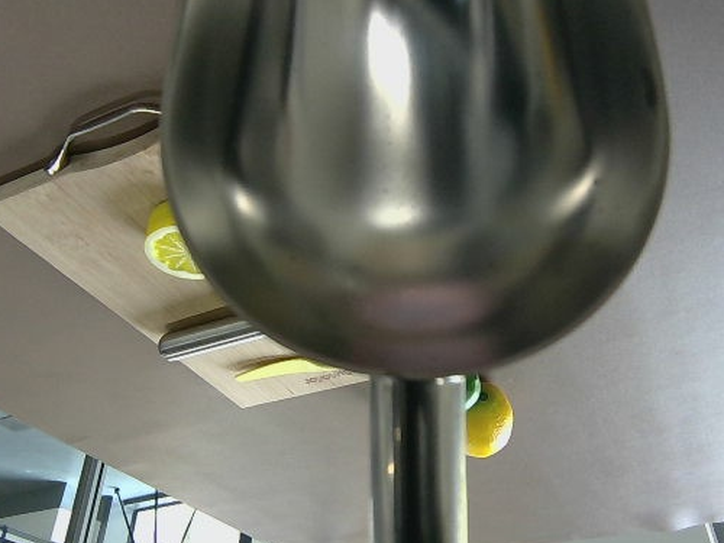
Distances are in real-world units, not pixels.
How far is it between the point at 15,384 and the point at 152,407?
0.437 feet

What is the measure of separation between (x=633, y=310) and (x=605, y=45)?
0.521 metres

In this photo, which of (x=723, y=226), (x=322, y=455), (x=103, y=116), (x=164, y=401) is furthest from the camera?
(x=322, y=455)

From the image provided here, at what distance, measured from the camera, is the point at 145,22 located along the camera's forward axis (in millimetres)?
352

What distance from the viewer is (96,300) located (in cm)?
55.1

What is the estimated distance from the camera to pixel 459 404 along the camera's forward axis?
4.19 inches

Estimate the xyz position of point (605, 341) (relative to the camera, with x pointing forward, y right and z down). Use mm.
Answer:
(610, 220, 63)

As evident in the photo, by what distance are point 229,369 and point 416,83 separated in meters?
0.550

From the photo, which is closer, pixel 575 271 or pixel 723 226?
pixel 575 271

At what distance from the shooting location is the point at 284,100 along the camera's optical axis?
0.089m

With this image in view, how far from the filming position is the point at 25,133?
411 mm

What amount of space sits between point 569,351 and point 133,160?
42.0 centimetres

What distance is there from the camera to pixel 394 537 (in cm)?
10.3

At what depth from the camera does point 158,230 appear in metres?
0.429

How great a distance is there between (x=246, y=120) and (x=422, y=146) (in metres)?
0.025

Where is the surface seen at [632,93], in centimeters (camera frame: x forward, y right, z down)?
(9.8, 4.0, -2.6)

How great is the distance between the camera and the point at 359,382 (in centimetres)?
64.7

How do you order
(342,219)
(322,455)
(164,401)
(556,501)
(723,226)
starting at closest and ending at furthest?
(342,219) < (723,226) < (164,401) < (322,455) < (556,501)

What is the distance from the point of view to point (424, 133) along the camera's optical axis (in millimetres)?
86

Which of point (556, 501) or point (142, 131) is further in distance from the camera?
point (556, 501)

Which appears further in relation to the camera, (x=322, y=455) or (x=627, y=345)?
(x=322, y=455)

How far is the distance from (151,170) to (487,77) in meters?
0.363

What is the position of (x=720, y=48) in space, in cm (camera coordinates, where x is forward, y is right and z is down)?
(37.1, 20.0, -12.5)
